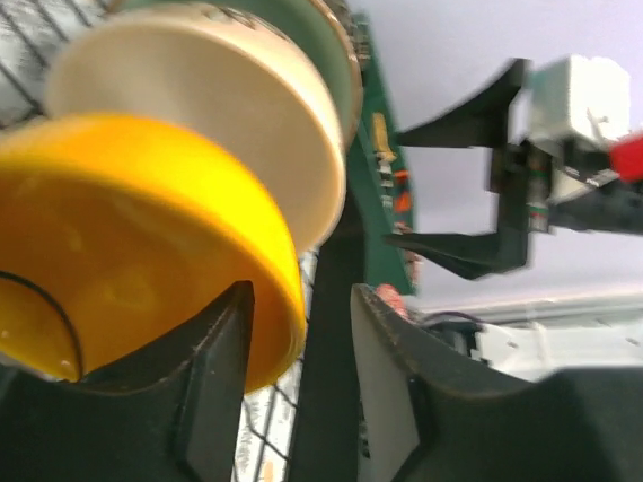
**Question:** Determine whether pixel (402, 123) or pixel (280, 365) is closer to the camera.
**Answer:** pixel (280, 365)

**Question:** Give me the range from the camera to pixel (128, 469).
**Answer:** about 54 mm

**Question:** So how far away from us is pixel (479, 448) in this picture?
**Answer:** about 47 mm

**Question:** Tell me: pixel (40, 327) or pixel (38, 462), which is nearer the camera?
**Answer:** pixel (38, 462)

